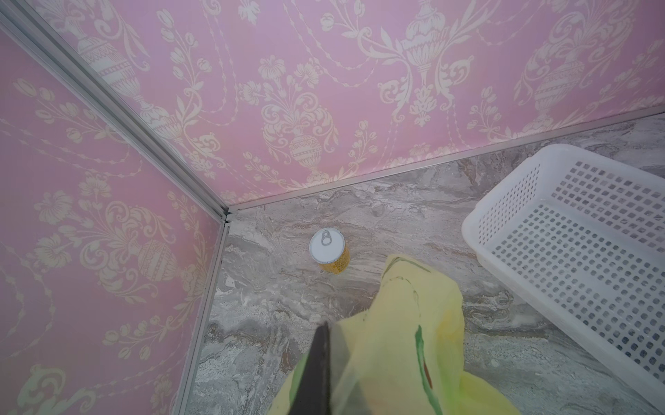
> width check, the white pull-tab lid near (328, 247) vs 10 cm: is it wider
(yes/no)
no
